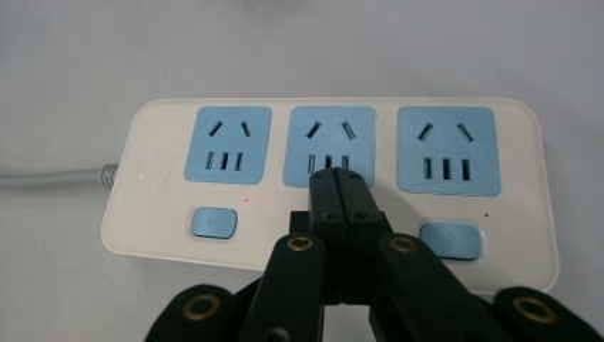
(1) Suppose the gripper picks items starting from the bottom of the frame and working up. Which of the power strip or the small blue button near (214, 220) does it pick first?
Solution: the small blue button
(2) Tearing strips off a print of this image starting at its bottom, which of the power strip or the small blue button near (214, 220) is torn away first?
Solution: the small blue button
